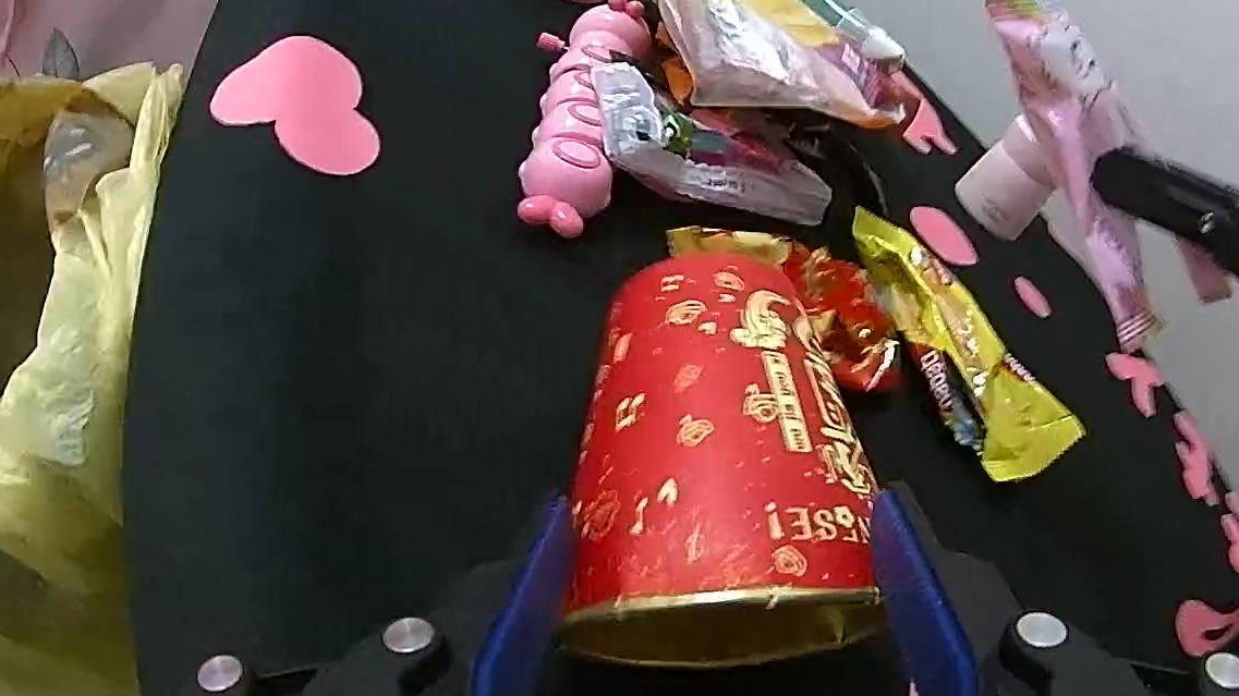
### If the gripper picked up the yellow wrapper near column 968, row 356, would it bring it closer to the camera or farther from the camera to place it at the red paper cup?
closer

### Does the red paper cup need to move down or up in the image so that it reaches the pink toy?
up

### To end up at the pink toy, does the red paper cup have to move farther from the camera or closer to it?
farther

### With the red foil wrapper near column 842, row 318 as the goal, is the required motion of the pink toy to the left or to the right in the image?
right

### I'm trying to figure out the layout here. Is the yellow wrapper near column 968, row 356 on the left or the right of the pink toy in the photo?
right

### Moving the red foil wrapper near column 842, row 318 toward the pink toy: up or down, as seen in the picture?
up

### In the wrist camera image, does the yellow wrapper near column 968, row 356 need to be moved right or left to be at the red paper cup?
left

